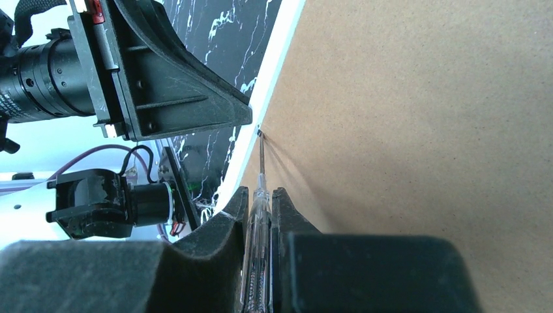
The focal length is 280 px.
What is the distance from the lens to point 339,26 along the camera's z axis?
0.148 metres

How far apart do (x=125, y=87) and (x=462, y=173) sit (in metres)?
0.197

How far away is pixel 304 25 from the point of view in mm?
169

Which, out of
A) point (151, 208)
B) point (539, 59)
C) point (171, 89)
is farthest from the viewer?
point (151, 208)

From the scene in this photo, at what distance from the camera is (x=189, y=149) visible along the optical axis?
39.5 centimetres

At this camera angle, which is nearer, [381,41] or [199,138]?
[381,41]

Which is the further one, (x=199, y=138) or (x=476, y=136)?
(x=199, y=138)

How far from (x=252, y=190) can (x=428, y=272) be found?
19.7 cm

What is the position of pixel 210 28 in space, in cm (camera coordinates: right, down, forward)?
(-7.9, -15.4, 33.1)

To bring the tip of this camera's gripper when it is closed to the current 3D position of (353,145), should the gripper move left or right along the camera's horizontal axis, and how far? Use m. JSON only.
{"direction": "right", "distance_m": 0.046}

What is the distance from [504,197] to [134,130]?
207 millimetres

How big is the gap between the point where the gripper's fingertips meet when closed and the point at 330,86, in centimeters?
6.8

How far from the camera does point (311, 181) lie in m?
0.168

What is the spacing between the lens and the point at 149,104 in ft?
0.647

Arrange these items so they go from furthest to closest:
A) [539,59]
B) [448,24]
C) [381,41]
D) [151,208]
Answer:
[151,208] → [381,41] → [448,24] → [539,59]

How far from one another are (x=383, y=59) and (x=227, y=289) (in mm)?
114

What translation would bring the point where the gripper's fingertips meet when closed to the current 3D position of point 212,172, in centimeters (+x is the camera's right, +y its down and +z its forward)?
(-6.8, -0.2, 18.3)

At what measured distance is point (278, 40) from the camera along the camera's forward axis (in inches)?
7.26

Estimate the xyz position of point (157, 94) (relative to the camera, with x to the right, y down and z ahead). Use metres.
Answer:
(-0.085, -0.046, 0.201)

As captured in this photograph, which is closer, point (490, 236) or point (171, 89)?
point (490, 236)

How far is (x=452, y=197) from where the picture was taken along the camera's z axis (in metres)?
0.106

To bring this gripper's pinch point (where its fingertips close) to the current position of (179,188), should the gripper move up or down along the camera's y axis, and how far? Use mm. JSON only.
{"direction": "down", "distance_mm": 26}

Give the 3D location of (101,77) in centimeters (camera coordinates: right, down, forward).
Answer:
(-11.6, -5.4, 18.5)

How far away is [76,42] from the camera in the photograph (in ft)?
0.584

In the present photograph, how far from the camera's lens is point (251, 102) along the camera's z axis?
212 millimetres

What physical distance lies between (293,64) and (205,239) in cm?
13.3
